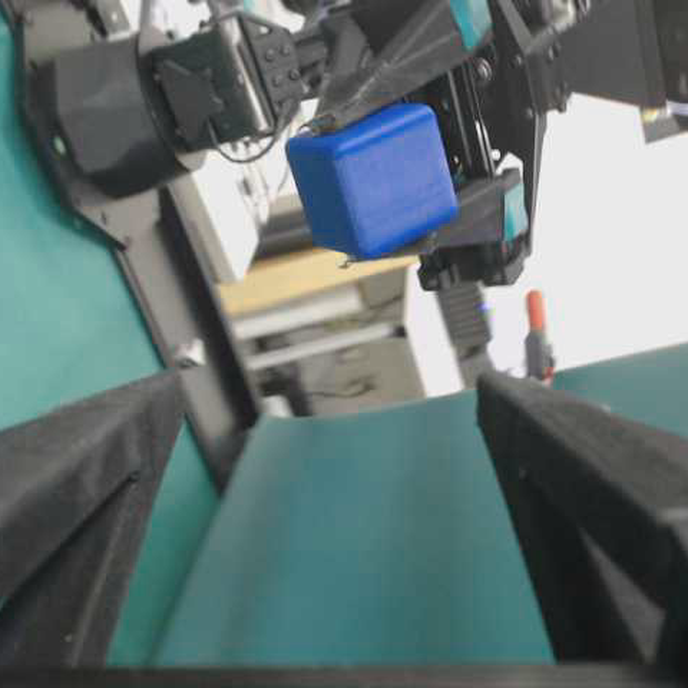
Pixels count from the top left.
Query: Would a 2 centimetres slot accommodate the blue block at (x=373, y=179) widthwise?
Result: No
